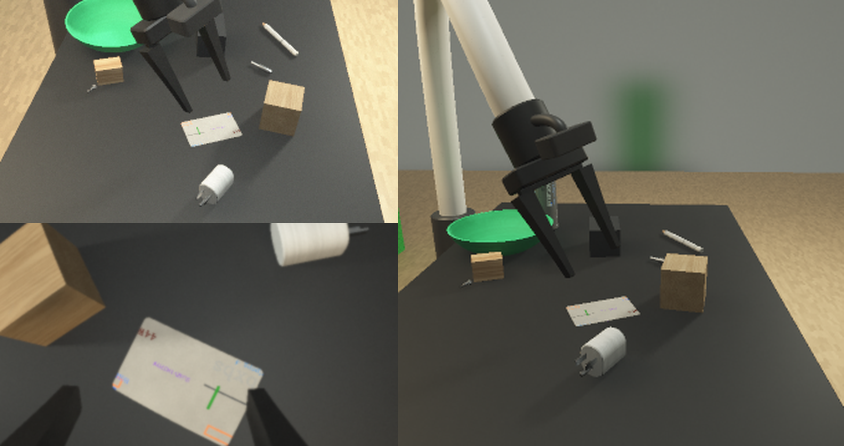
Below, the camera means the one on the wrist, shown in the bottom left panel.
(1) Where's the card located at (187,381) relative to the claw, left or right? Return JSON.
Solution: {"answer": "right"}
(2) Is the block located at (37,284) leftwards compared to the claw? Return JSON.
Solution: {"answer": true}
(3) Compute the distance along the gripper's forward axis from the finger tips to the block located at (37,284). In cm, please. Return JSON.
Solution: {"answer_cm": 5.1}
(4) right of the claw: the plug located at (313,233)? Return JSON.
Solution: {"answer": true}
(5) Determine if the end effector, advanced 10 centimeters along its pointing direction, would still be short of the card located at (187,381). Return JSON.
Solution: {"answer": false}
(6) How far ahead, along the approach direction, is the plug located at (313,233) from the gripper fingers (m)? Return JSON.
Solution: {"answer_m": 0.057}
